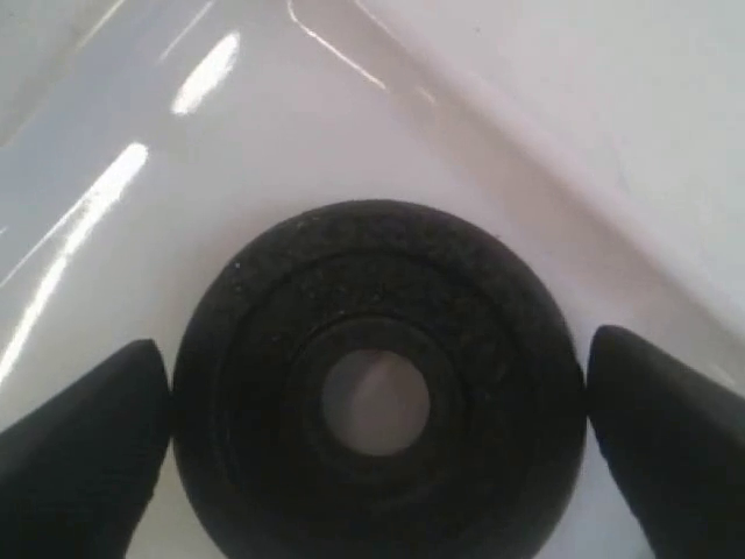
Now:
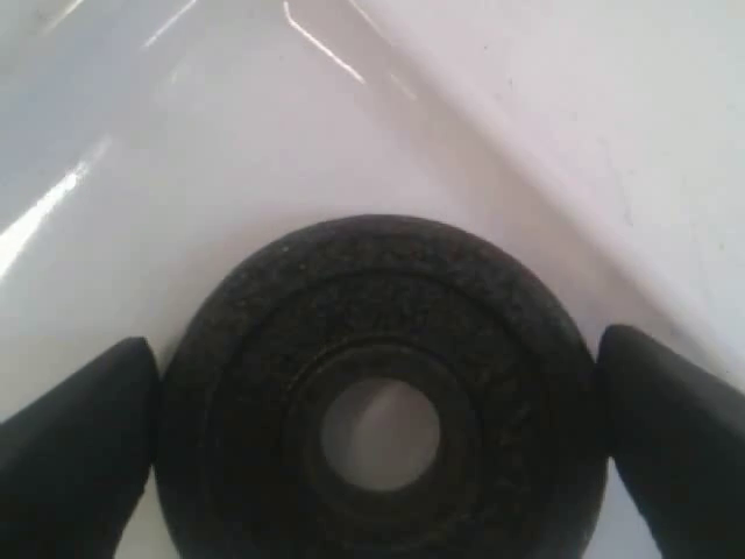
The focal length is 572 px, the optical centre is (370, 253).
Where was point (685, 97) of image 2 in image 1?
[643, 92]
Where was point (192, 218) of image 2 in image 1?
[202, 222]
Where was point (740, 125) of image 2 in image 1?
[697, 115]
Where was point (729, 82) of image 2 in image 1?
[684, 76]
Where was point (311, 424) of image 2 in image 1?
[310, 397]
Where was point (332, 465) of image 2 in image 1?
on the gripper
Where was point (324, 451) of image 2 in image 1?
on the gripper
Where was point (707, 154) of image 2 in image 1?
[666, 143]
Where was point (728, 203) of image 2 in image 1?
[688, 187]
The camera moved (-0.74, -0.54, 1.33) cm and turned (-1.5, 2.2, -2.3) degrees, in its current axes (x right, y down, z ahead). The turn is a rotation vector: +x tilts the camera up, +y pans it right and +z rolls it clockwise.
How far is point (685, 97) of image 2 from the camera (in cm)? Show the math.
Match in image 1: (643, 92)
Lens distortion: small
Corrected for the turn = (643, 92) rotated by (1.5, -2.2, 2.3) degrees = (625, 89)
Parallax in x = 625 − 685 = -60 px
Pixels from centre = 625 − 370 = 255 px
Depth = (focal length × move right − pixels from centre × move ahead) / parallax = (572 × (-0.74) − 255 × 1.33) / (-60) = (-423.28 − 339.15) / (-60) = -762.43 / (-60) = 12.7 cm
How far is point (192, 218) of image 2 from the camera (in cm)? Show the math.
Match in image 1: (202, 222)
Lens distortion: small
Corrected for the turn = (202, 222) rotated by (1.5, -2.2, 2.3) degrees = (179, 199)
Parallax in y = 199 − 218 = -19 px
Pixels from centre = 199 − 253 = -54 px
Depth = (focal length × move down − pixels from centre × move ahead) / parallax = (572 × (-0.54) − (-54) × 1.33) / (-19) = (-308.88 − (-71.82)) / (-19) = -237.06 / (-19) = 12.5 cm
